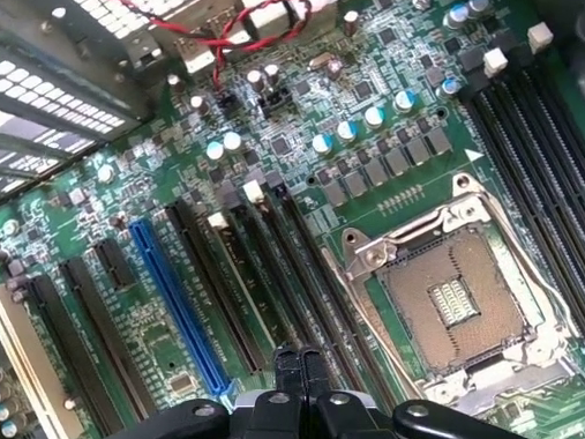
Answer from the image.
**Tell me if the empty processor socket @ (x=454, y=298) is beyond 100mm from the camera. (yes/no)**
yes

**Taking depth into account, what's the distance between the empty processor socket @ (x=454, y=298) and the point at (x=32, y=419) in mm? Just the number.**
220

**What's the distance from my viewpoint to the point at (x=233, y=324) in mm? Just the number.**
208

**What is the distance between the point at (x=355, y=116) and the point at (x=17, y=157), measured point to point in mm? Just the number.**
152

